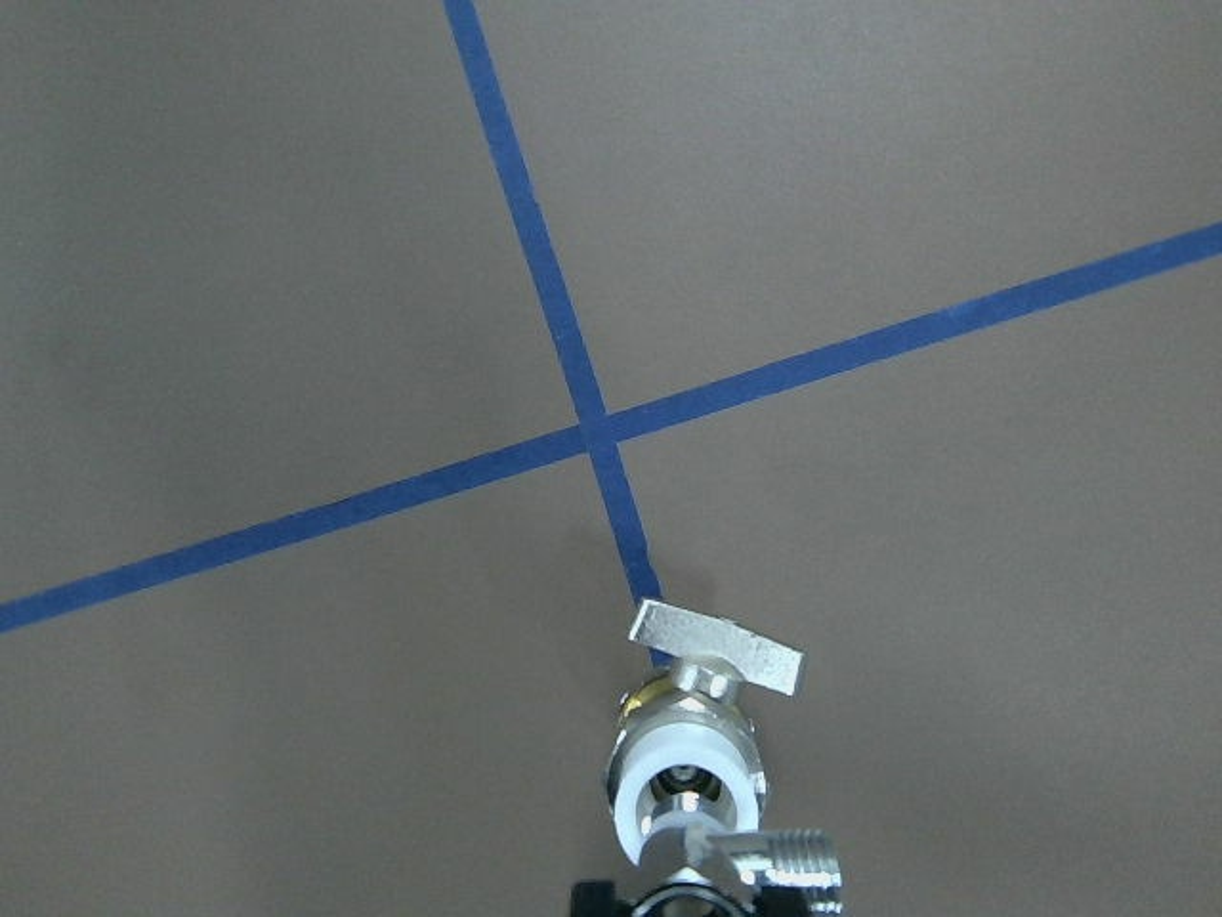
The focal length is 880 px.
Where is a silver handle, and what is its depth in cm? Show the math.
Location: (718, 650)
Edge pixels: (638, 615), (799, 675)
Size in the image = sqrt((799 - 638)**2 + (675 - 615)**2) = 172 px
Actual size ~ 4.8 cm
Distance from the camera = focal length * actual size / size in the image = 880 * 4.8 / 172 = 24.6 cm
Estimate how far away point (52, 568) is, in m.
0.320
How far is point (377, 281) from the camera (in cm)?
31.2
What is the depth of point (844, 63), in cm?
30.0
